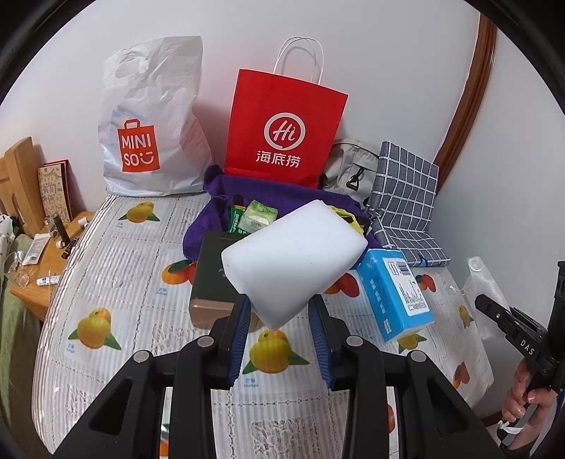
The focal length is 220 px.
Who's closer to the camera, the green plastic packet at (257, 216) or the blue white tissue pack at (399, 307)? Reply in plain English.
The blue white tissue pack, I think.
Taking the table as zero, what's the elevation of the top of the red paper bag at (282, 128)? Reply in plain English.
Its top is 25.9 cm up.
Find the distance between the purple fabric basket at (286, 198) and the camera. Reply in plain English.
49.3 cm, roughly.
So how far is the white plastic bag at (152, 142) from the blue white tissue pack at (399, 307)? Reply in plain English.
~48.0 cm
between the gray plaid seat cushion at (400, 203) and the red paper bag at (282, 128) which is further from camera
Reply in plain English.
The gray plaid seat cushion is further away.
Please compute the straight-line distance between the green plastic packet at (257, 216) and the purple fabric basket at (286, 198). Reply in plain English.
Estimated: 14.0 cm.
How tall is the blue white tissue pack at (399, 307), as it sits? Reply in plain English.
It stands 6.0 cm high.
